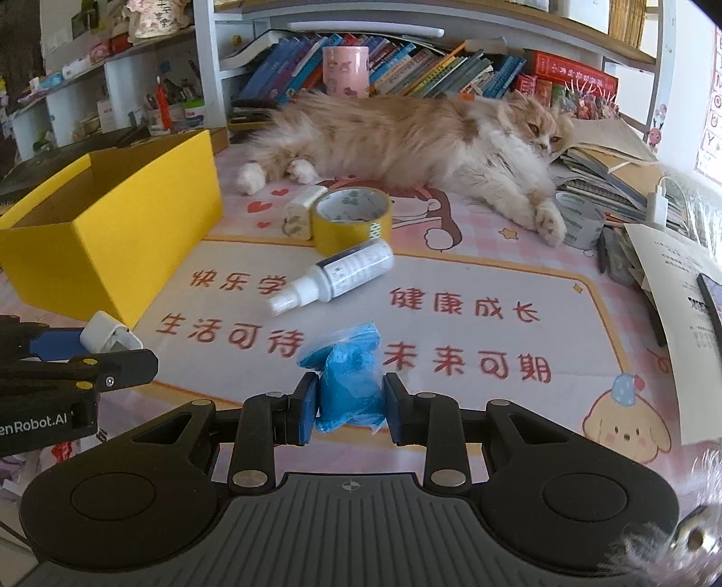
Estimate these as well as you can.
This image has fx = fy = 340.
Checking: how far is the surface at <586, 121> from my camera right now? [centimetres] Roughly 41.8 cm
how far away is the surface at <148, 135> from the surface at <177, 178>
[centimetres] Roughly 61.0 cm
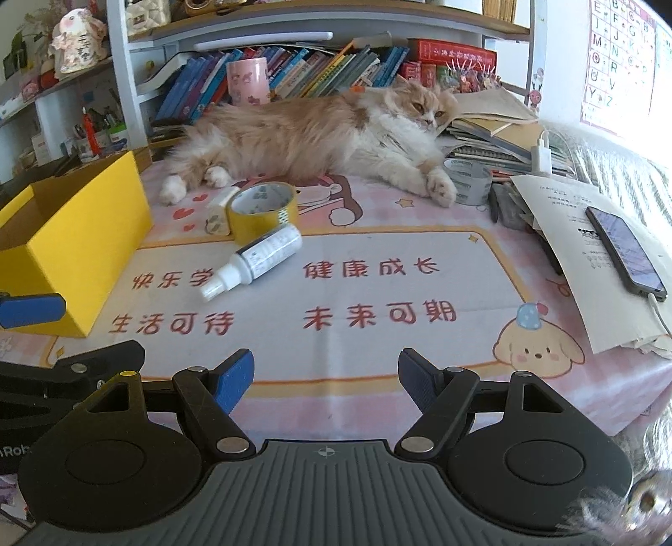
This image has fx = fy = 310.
Checking: how far is the surface at <313, 362> from my camera right now? [centimetres] Roughly 22.8 cm
how far away is the surface at <133, 377> from the surface at <351, 398>
[centimetres] Roughly 15.6 cm
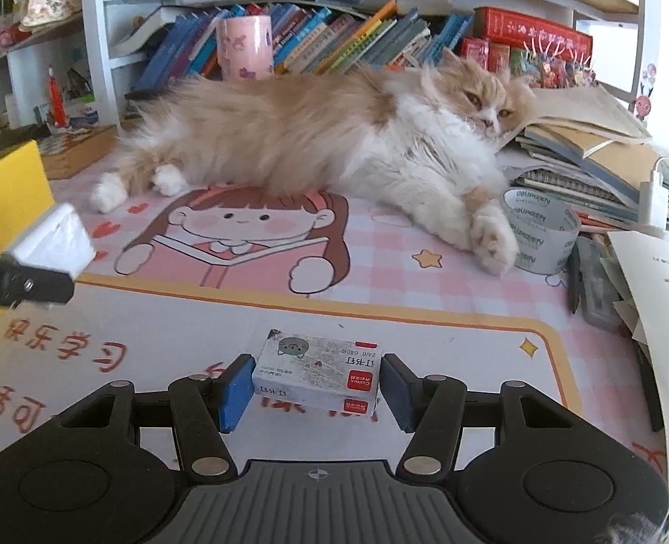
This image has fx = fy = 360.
Checking: how far is the surface at <262, 282> from my camera right now? [centimetres] Roughly 25.7 cm
how far away is the surface at <600, 339> from the surface at <355, 118>
[centimetres] Roughly 29.8 cm
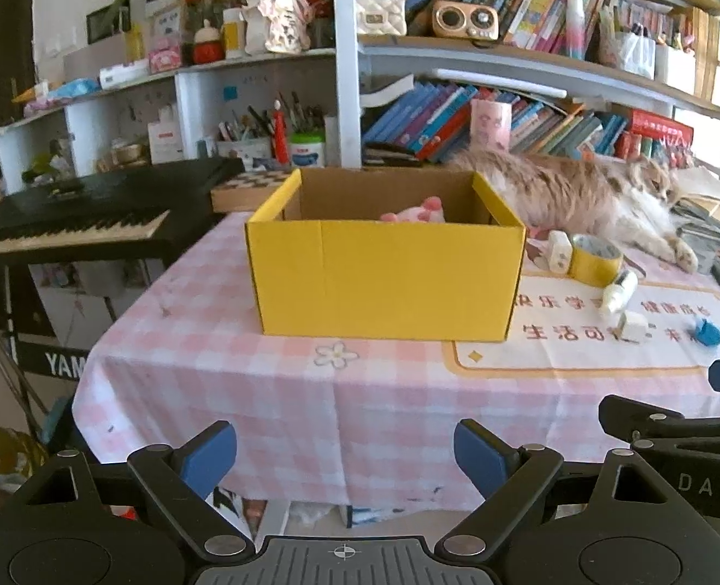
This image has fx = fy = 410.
Checking: how far is the surface at <240, 60> from my camera right now? [centimetres] Roughly 76.0 cm
how far away is the surface at <558, 371> from the surface at <461, 163>
[centimetres] Roughly 43.8 cm
